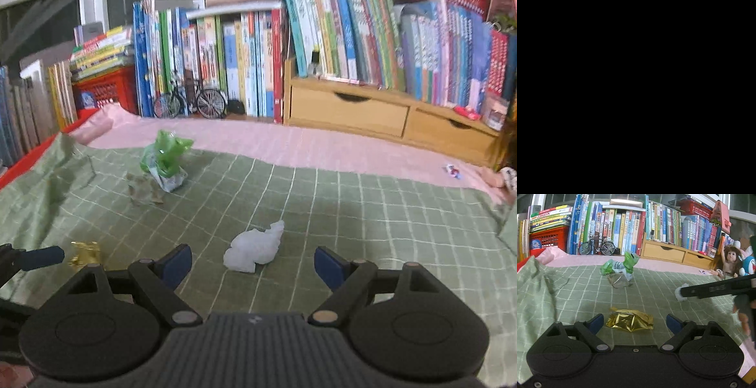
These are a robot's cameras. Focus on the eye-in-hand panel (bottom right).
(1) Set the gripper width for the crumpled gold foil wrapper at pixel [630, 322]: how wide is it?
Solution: 3.3 cm
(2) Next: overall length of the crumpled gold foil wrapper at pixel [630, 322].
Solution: 6.7 cm
